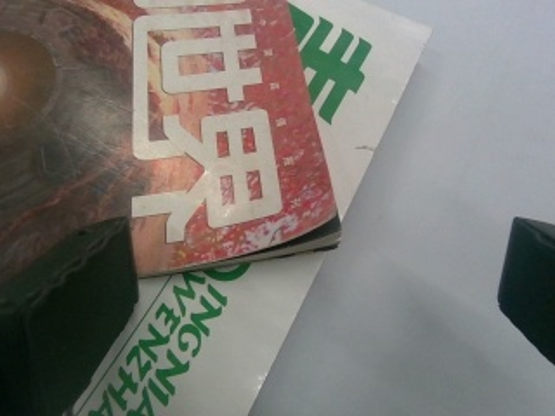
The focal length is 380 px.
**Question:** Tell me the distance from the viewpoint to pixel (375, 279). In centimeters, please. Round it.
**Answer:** 12cm

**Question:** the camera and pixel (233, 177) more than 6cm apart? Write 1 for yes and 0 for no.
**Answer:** 1

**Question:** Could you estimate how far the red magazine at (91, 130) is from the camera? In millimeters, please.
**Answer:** 100mm

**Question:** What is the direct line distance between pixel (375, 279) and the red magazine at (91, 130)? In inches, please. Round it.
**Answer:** 4in

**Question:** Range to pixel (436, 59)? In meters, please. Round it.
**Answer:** 0.16m

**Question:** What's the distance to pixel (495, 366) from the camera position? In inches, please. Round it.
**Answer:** 4in

